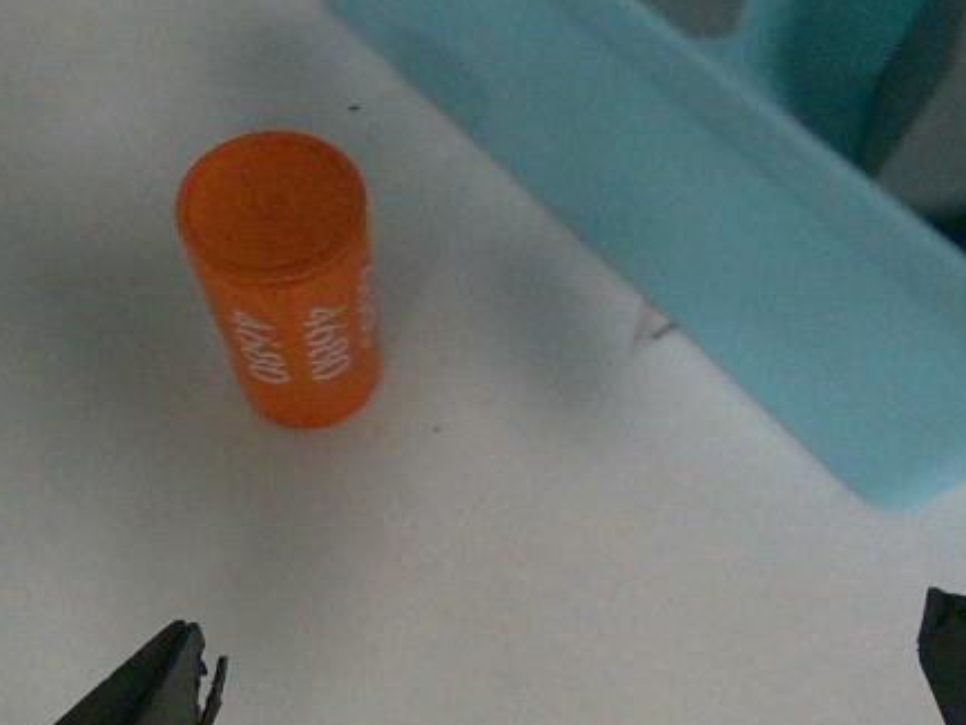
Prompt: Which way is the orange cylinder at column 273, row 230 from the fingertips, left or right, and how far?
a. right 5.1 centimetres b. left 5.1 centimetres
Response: b. left 5.1 centimetres

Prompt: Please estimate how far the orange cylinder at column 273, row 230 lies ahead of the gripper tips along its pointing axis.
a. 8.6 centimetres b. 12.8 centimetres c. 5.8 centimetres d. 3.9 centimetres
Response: b. 12.8 centimetres

